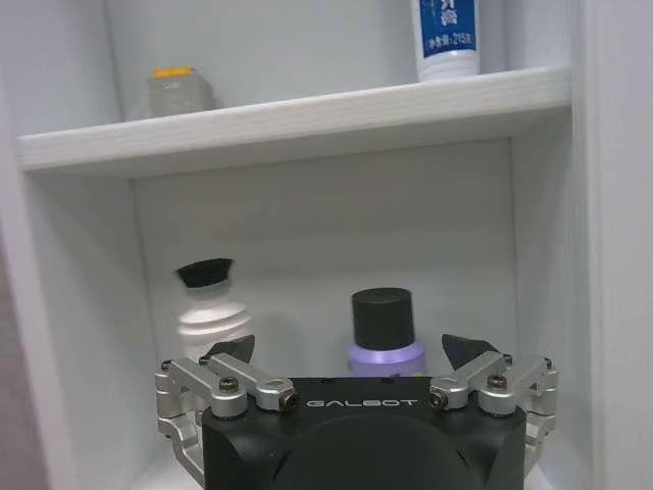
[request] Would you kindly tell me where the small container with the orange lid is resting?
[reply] It is resting on the upper white shelf, toward the left.
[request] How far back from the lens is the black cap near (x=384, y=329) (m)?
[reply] ~0.207 m
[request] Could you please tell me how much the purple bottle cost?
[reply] Sorry, the photo can't tell me its price.
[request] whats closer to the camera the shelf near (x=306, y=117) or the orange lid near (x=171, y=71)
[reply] the shelf
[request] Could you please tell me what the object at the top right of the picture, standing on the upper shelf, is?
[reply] A blue-and-white tube
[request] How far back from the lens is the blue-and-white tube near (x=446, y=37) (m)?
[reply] ~0.214 m
